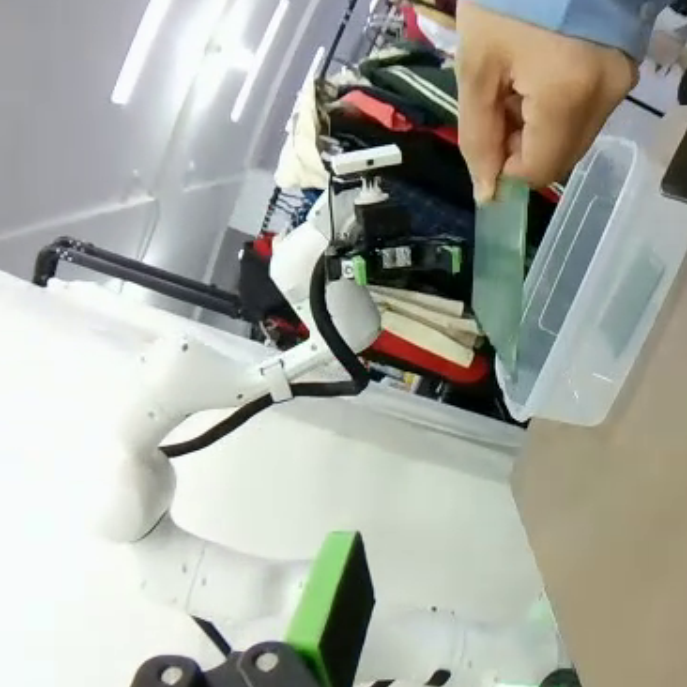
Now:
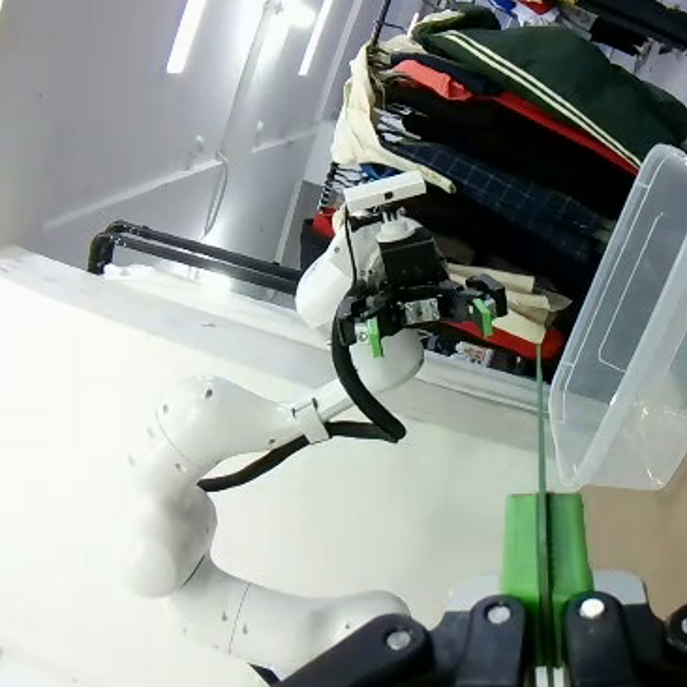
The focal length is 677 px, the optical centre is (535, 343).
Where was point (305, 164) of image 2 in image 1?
[230, 210]
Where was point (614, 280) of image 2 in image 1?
[551, 261]
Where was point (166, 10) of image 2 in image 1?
[118, 39]
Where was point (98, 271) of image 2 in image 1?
[42, 283]
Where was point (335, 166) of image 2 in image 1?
[278, 191]
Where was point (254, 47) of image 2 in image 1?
[193, 87]
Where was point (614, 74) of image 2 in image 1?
hidden
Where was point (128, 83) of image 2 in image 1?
[77, 107]
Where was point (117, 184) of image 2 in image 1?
[58, 208]
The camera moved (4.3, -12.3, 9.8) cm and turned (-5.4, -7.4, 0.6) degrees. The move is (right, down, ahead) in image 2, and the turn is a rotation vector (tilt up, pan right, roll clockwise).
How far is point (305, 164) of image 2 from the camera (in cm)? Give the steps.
In image 1: (230, 210)
Lens distortion: too large to triangulate
Depth by eye ≈ 599.3 cm
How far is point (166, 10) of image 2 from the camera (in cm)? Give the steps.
In image 1: (118, 39)
Lens distortion: too large to triangulate
Depth by eye ≈ 239.5 cm
